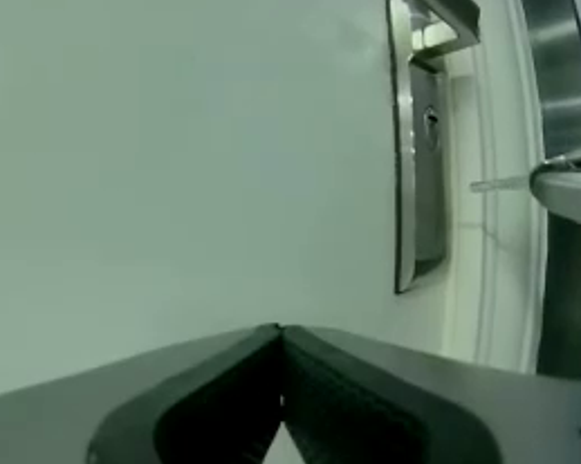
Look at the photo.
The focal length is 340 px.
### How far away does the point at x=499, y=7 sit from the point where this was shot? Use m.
It's about 0.289 m away.

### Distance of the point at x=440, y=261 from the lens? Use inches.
11.4 in from the camera.

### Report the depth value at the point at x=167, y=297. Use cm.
Approximately 15.3 cm.

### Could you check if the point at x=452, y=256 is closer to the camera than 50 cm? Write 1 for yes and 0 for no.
1

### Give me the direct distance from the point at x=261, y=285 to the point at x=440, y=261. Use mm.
They're about 181 mm apart.

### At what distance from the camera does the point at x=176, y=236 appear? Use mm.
153 mm or so.

